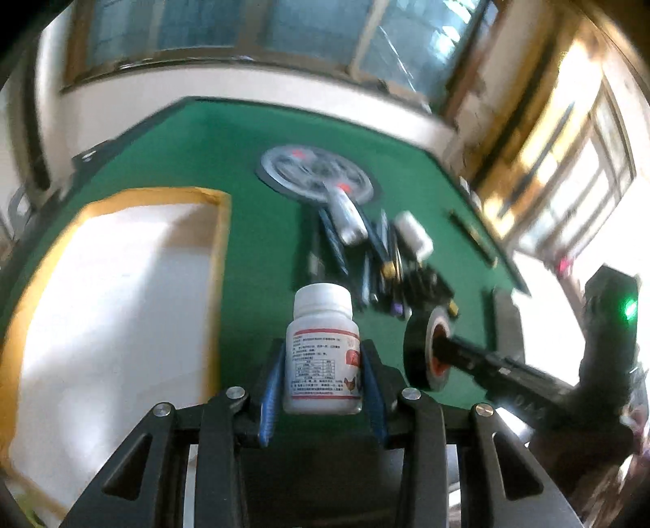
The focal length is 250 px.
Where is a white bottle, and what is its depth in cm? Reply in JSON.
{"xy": [323, 352], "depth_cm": 9.8}
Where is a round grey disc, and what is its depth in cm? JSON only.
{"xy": [299, 171], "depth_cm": 37.6}
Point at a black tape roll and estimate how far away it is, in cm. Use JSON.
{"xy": [427, 375], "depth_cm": 13.4}
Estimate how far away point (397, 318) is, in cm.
24.4
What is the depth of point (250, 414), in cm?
7.0
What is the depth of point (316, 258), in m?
0.258
